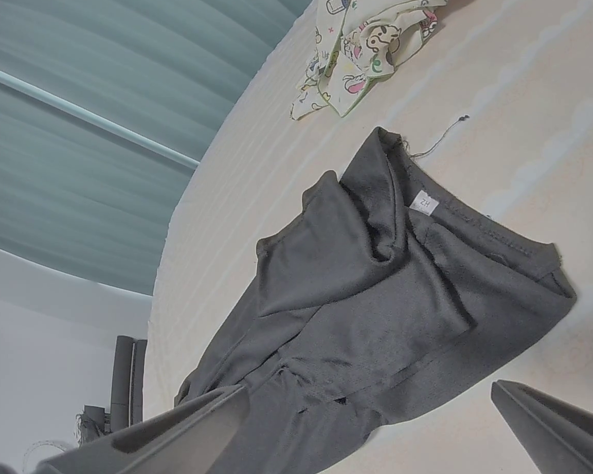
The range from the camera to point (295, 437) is 19.7 cm.
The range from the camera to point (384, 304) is 16.6 cm.
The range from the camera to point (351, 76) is 32.3 cm.
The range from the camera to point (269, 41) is 129.7 cm.
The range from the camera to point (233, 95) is 147.9 cm.
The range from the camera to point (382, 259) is 18.0 cm.
